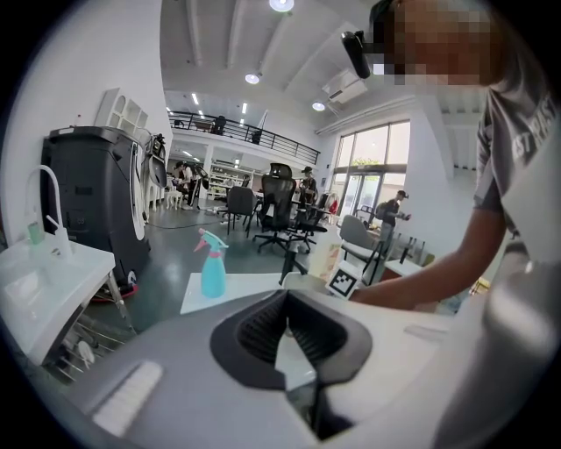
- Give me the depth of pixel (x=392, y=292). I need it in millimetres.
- Close to 245 millimetres.
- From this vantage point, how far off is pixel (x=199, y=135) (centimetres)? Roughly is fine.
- 413 centimetres.
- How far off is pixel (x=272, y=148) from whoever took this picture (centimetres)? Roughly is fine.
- About 532 centimetres.
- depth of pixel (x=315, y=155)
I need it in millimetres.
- It's 6059 millimetres away.
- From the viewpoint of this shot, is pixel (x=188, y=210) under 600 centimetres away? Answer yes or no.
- yes
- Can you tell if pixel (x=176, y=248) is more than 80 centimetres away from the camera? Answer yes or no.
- yes
